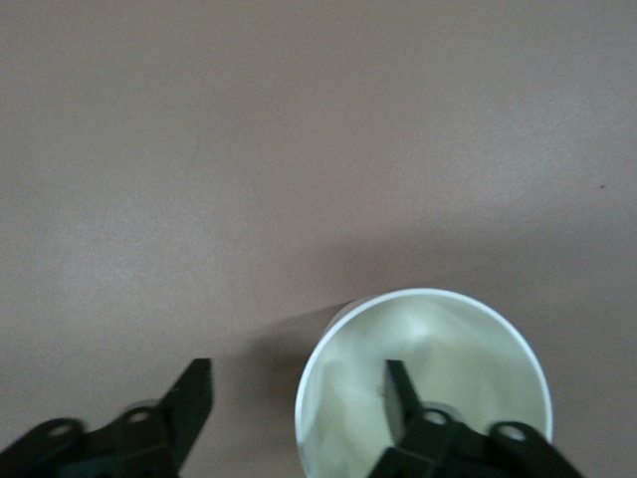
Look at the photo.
> In 3D, how far are the fingertips from the white cup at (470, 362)? Roughly is fine. Tell me briefly.
About 0.07 m.
